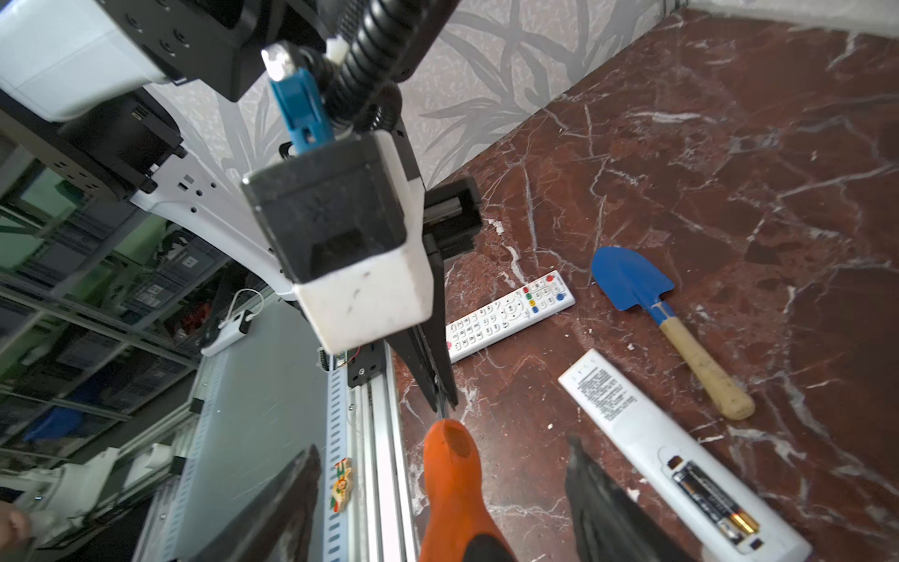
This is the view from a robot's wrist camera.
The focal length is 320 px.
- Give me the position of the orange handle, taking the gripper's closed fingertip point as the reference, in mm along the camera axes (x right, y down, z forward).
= (8, 10, -11)
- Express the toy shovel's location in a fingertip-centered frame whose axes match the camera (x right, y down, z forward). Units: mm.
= (218, -56, 265)
